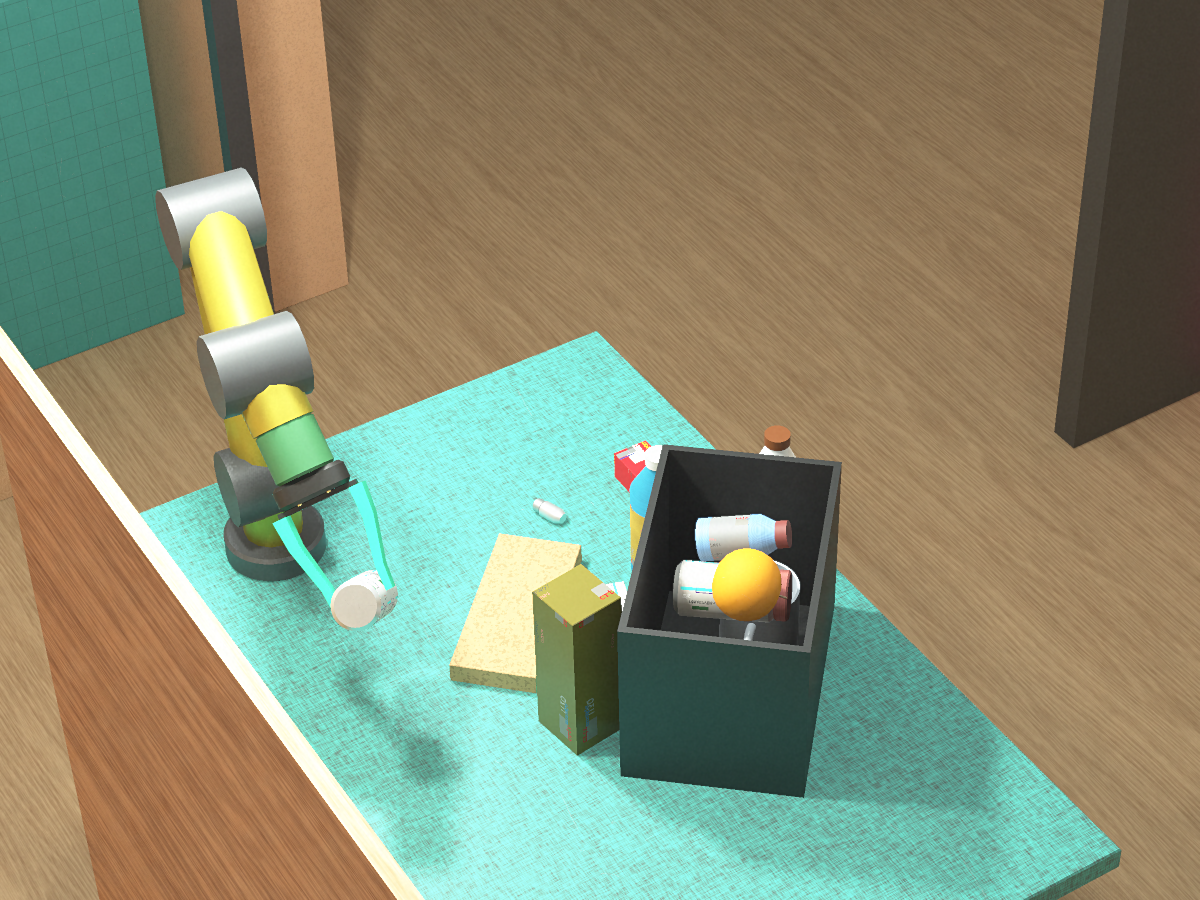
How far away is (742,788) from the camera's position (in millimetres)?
2954

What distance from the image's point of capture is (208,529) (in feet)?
10.793

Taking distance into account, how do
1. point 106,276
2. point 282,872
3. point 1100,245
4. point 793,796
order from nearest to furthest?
point 282,872 < point 793,796 < point 1100,245 < point 106,276

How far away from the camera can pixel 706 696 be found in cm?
287.1

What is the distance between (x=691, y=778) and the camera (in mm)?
2958

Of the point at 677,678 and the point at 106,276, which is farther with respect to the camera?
the point at 106,276

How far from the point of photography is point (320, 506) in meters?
3.317

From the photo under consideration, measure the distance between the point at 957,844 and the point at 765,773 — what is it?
0.708 ft

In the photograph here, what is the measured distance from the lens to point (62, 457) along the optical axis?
291.2 centimetres

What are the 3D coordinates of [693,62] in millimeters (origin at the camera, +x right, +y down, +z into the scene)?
(192, -794, 5622)

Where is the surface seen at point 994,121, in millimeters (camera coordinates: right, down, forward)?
(782, -651, 5438)

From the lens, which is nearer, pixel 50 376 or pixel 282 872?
pixel 282 872

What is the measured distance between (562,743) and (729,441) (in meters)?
1.757

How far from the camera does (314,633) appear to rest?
3152mm

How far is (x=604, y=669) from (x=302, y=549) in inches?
13.72

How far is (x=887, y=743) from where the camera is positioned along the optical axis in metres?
3.004

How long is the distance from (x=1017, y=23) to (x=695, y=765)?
10.242ft
